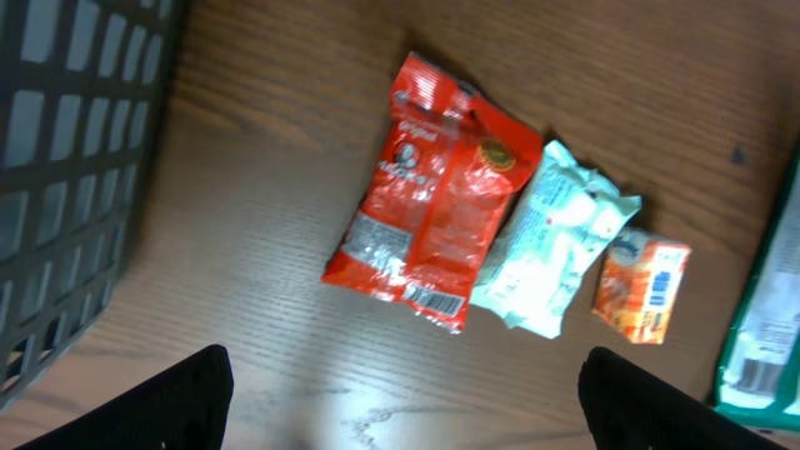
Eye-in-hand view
> Tell me how long the small orange box @ (645, 258) is, end to end. A rough figure will do.
~3 in
> The red snack bag @ (459, 154) is how far from the camera? A rough figure will do.
~10 in
